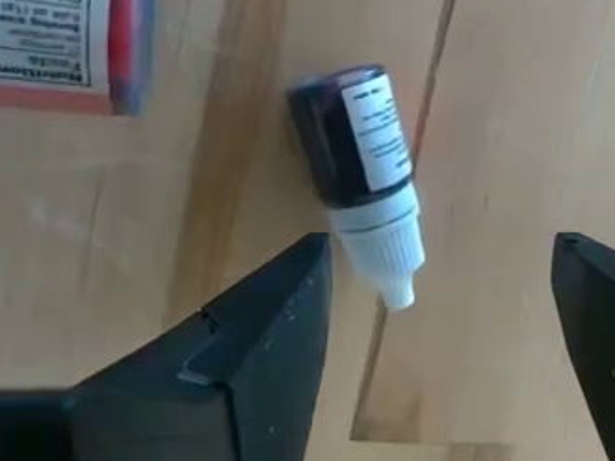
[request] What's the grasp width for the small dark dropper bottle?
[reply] 1.8 cm
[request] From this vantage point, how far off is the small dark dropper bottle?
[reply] 11.1 cm
